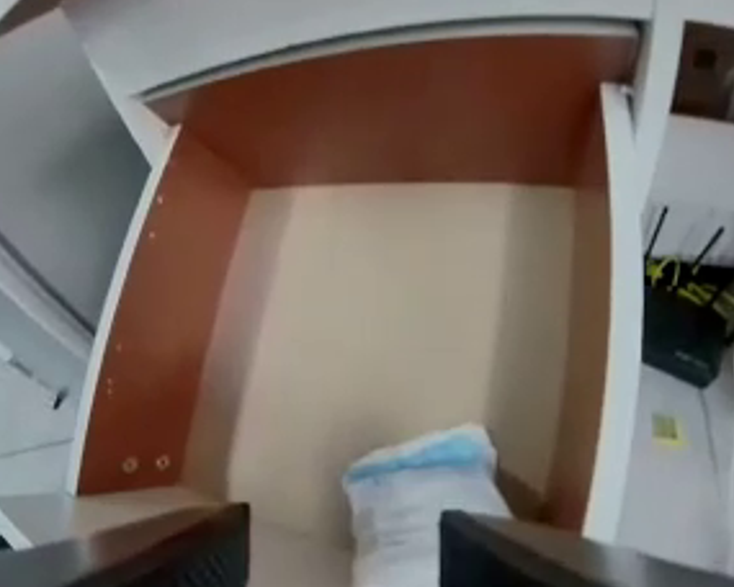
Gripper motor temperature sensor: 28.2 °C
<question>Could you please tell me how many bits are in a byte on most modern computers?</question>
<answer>Eight bits.</answer>
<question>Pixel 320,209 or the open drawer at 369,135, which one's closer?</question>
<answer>The open drawer at 369,135</answer>
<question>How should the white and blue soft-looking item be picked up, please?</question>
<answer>Gently, with a light grip.</answer>
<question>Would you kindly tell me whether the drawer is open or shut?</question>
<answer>It's open.</answer>
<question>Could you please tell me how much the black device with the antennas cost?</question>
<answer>I'm afraid the photo can't show what it cost.</answer>
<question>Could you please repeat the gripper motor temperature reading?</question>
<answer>28.2 °C</answer>
